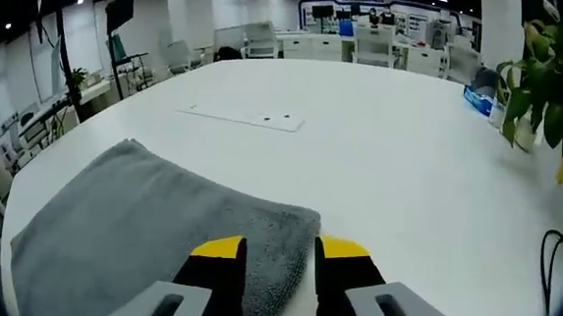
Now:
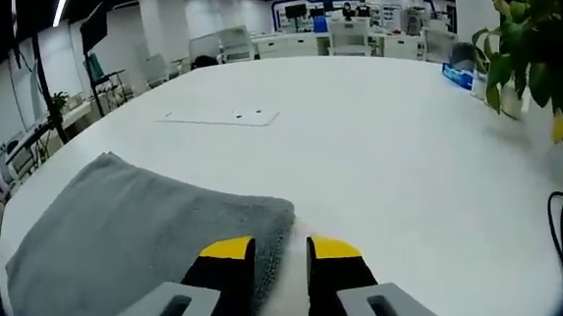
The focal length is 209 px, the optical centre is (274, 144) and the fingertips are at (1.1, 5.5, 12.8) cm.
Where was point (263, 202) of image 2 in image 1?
[293, 210]
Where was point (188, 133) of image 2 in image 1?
[214, 130]
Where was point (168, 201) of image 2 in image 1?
[196, 199]
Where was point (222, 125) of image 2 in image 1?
[249, 125]
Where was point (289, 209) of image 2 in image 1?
[316, 219]
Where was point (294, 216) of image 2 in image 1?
[320, 225]
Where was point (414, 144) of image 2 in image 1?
[431, 167]
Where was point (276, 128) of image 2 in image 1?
[303, 134]
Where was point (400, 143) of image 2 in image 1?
[419, 165]
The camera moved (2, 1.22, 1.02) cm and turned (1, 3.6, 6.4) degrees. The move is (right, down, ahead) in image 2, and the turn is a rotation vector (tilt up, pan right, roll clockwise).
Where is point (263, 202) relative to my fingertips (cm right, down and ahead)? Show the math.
Match in image 1: (293, 210)
Lens distortion: too large to triangulate
Depth by eye ~ 16.3 cm
Right of the camera ~ -0.8 cm
Down from the camera ~ 4.7 cm
From the fingertips = (right, down, depth) - fingertips = (-0.8, 4.7, 16.3) - (1.1, 5.5, 12.8) = (-1.9, -0.8, 3.5) cm
If I closed now, would that point be between the fingertips? no
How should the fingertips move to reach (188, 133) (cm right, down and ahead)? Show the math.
Match in image 1: (214, 130)
Lens distortion: too large to triangulate
Depth by eye ~ 31.8 cm
Right of the camera ~ -13.9 cm
Down from the camera ~ -1.8 cm
From the fingertips = (right, down, depth) - fingertips = (-13.9, -1.8, 31.8) - (1.1, 5.5, 12.8) = (-15.0, -7.3, 19.0) cm
If I closed now, would that point be between the fingertips? no
